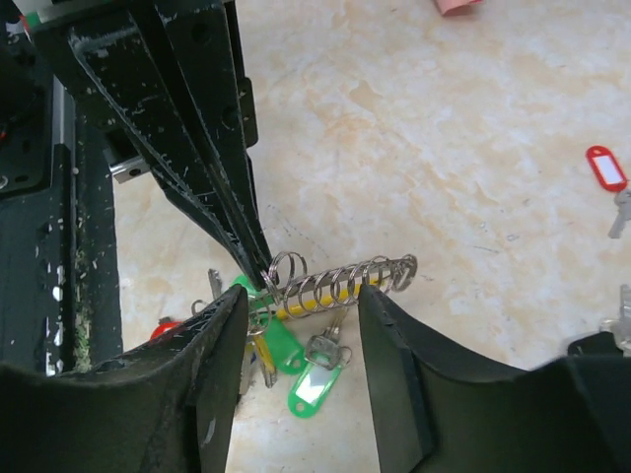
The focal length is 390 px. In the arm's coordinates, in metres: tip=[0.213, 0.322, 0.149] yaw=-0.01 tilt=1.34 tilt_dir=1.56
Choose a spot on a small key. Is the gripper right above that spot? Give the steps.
Small key: at (623, 199)
Where the gripper would land: (304, 355)
Error right in the image ≈ 0.269 m
Error up in the image ≈ 0.129 m
Image right, in the arm's axes = (cos(yaw), sin(yaw)) = (cos(-0.01), sin(-0.01)) = (1.000, -0.010)
Image up, in the arm's axes = (-sin(yaw), cos(yaw)) = (0.010, 1.000)
Move = error right × image right + error up × image up = 0.269 × (1.000, -0.010) + 0.129 × (0.010, 1.000) = (0.270, 0.126) m
New position = tip + move = (0.213, 0.322) + (0.270, 0.126) = (0.483, 0.448) m
Length of the move = √(0.270² + 0.126²) = 0.298 m
Lined up (within 0.02 m)? 0.298 ≥ 0.02, so no
